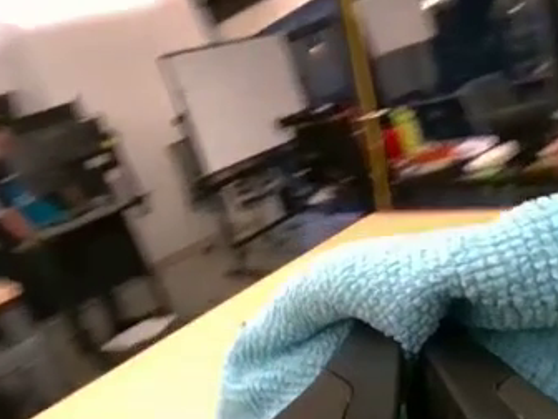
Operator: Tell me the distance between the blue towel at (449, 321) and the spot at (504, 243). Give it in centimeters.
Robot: around 1.7cm
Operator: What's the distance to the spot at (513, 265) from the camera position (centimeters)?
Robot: around 8.0cm
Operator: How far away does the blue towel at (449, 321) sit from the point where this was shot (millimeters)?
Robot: around 89mm
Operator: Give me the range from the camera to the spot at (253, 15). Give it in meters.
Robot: around 4.806m
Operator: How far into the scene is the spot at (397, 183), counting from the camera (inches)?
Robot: around 93.5in
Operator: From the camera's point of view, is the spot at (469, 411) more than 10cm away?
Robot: no
